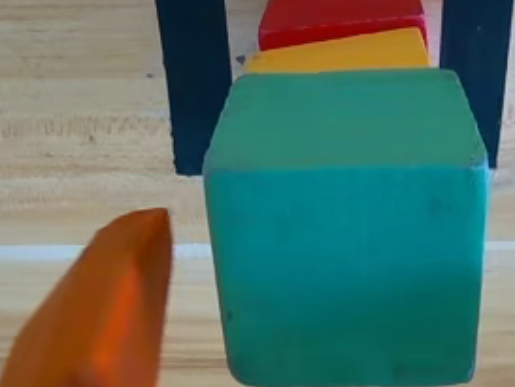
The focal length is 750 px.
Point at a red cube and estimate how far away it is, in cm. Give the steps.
Location: (359, 6)
Opposite edges: (263, 17), (421, 8)
Apparent size = √((421 − 263)² + (17 − 8)²) = 158 px
Physical size ≈ 3.9 cm
Distance from the camera = focal length × physical size / apparent size = 750 × 3.9 / 158 = 18.5 cm
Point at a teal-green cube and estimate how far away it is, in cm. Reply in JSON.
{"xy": [346, 176], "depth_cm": 10.2}
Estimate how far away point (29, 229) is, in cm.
25.2
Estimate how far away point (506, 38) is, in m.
0.214
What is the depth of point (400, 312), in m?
0.114
